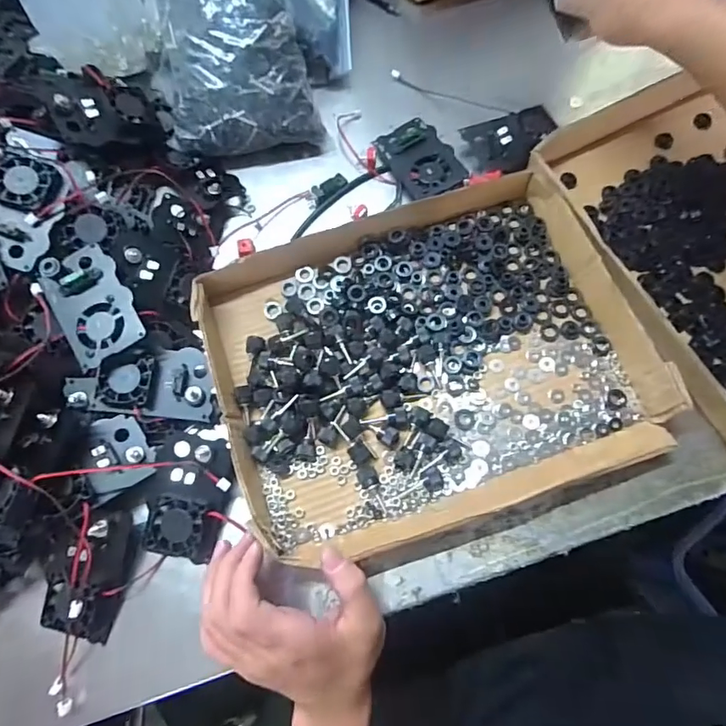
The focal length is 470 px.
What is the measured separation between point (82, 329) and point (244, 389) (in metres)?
0.129

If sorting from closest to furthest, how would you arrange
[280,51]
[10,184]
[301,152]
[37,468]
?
[37,468] → [10,184] → [280,51] → [301,152]

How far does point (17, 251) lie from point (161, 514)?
0.756 ft

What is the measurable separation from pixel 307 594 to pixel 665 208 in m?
0.450

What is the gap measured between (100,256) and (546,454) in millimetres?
376

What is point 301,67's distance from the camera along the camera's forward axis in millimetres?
438

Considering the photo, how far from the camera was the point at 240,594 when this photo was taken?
285 mm

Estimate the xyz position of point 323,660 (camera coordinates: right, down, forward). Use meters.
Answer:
(-0.024, 0.185, 0.294)

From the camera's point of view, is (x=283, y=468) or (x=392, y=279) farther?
(x=392, y=279)

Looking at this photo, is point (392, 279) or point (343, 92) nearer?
point (392, 279)

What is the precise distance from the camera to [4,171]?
0.359 m

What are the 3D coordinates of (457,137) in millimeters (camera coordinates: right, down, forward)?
(92, -219, 461)

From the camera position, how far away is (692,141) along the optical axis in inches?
16.97

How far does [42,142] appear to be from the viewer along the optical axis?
42.0 centimetres

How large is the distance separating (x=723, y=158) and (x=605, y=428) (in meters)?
0.279

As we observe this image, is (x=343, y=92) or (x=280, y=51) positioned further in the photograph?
(x=343, y=92)

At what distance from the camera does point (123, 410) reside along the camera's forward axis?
372mm

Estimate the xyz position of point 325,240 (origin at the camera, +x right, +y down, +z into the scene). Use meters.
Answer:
(-0.033, -0.107, 0.412)

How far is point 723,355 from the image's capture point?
0.370 m

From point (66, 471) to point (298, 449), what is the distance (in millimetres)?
161

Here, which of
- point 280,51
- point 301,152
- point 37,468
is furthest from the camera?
point 301,152

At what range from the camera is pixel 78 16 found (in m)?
0.404

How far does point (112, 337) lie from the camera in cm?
35.9
